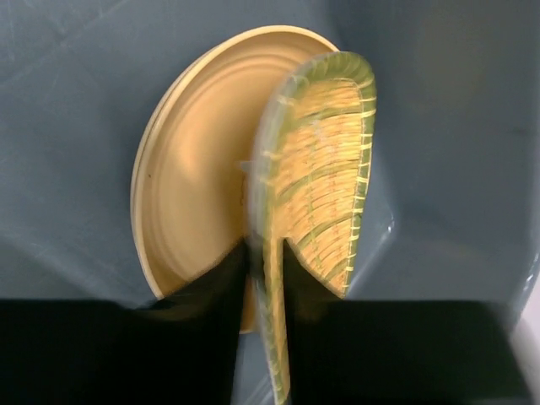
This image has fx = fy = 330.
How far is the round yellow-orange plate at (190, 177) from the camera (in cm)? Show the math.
Real size ~ 16.8 cm
Edge pixels: (146, 278), (272, 25)
Apparent size = sqrt((272 - 146)**2 + (278 - 25)**2) = 283 px
Distance from the camera = focal length * real size / apparent size = 330 * 16.8 / 283 = 19.6 cm
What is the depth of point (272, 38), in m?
0.20
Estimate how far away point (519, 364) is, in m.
0.03
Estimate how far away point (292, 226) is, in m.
0.20
